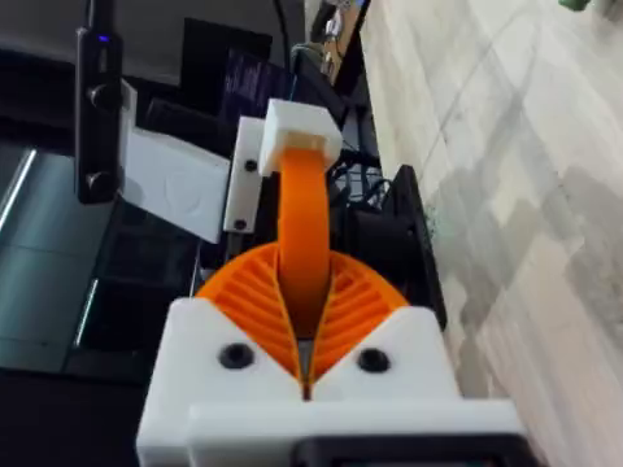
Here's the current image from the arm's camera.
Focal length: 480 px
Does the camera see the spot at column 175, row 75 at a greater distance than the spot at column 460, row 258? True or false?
true
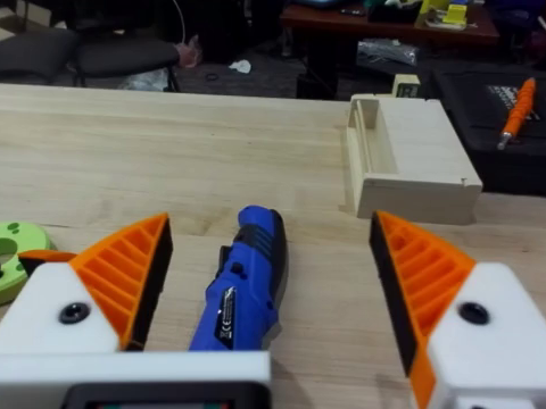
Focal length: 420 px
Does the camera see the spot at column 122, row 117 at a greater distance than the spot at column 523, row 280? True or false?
true
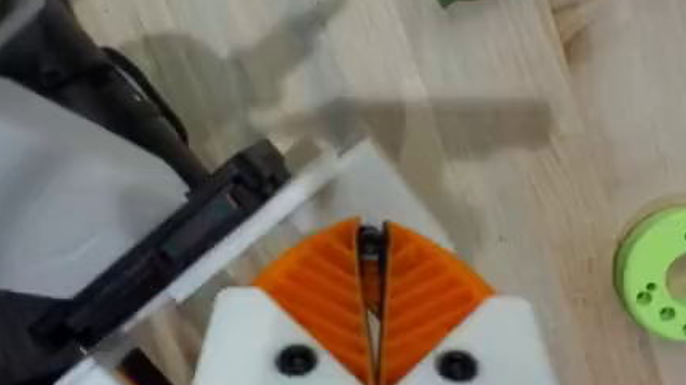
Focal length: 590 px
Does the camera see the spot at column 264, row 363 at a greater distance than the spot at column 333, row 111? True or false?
false
